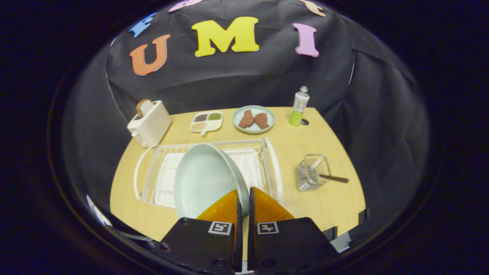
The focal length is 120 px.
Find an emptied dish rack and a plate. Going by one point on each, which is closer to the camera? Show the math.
Emptied dish rack: at (252, 152), depth ≈ 44.7 cm
Plate: at (257, 109), depth ≈ 63.6 cm
Compare the depths: 44.7 < 63.6
Closer: emptied dish rack
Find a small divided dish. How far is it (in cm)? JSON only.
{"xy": [206, 122], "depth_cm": 59.6}
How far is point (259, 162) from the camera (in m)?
0.42
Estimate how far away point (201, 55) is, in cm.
45.8
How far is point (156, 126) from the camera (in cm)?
45.3
